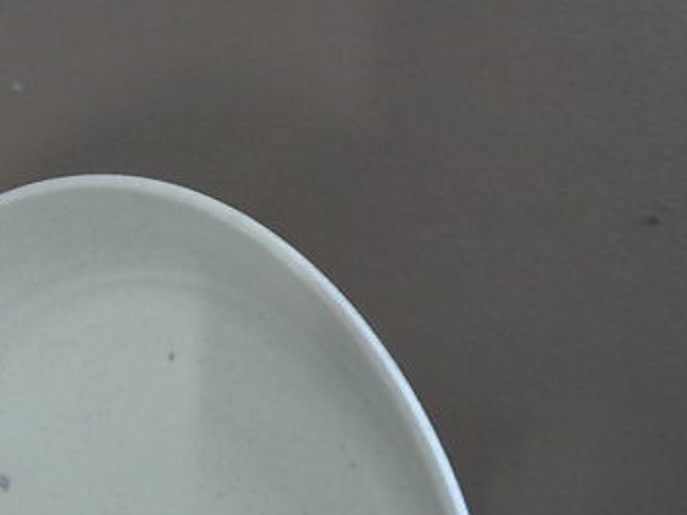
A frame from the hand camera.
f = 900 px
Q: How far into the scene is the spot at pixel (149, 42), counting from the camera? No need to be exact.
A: 0.28 metres
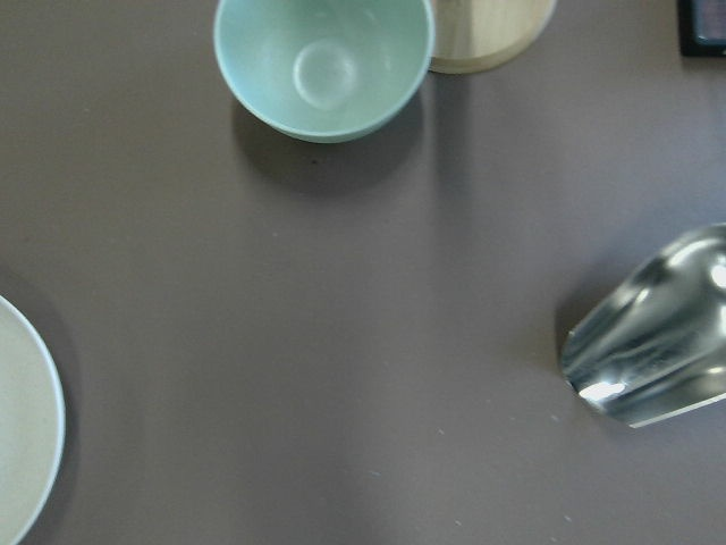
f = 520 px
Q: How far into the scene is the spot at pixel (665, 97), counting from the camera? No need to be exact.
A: 0.37 metres
